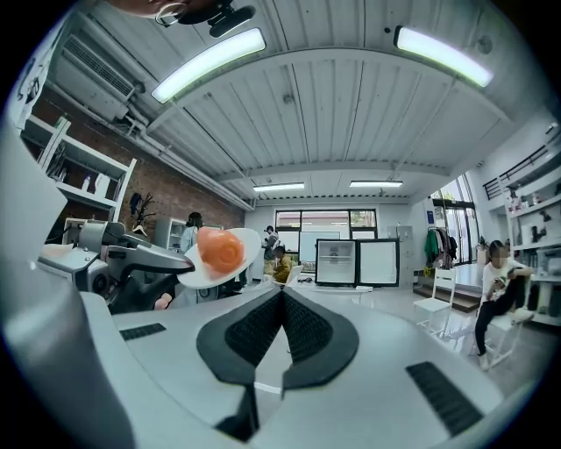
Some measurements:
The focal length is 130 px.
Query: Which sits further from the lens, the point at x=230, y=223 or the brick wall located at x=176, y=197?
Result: the point at x=230, y=223
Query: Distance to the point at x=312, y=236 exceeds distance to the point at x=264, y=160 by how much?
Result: 1.45 m
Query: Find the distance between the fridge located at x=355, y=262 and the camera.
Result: 1.20 m
